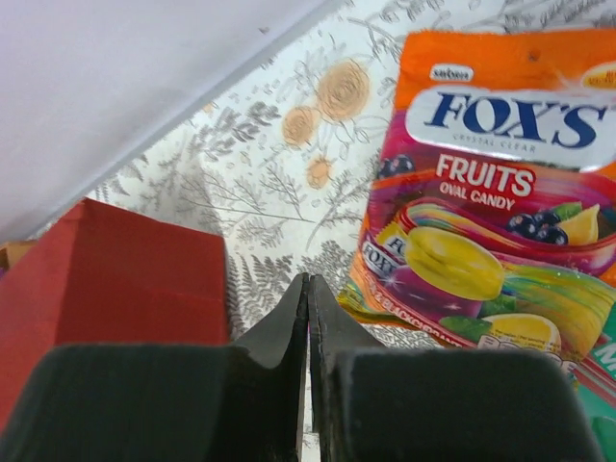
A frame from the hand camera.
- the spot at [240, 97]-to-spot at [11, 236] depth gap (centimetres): 23.9
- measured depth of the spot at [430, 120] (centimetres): 19.6
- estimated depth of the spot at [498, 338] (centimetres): 17.0
